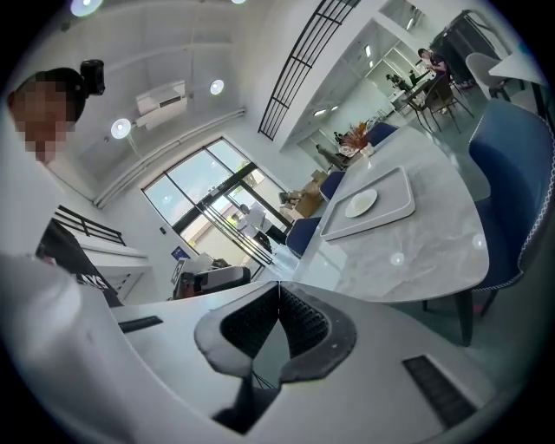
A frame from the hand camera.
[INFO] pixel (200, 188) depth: 358.5 cm
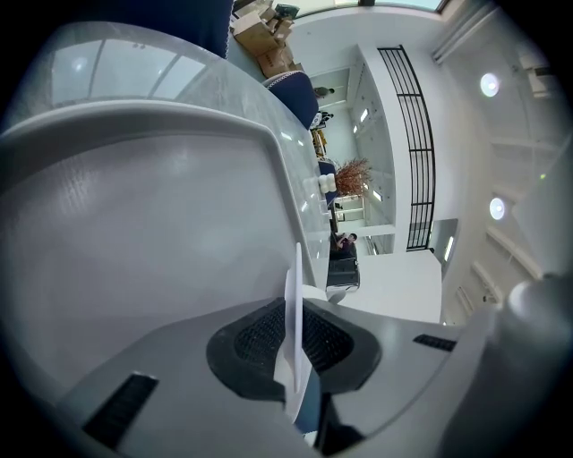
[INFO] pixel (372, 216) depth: 455.2 cm
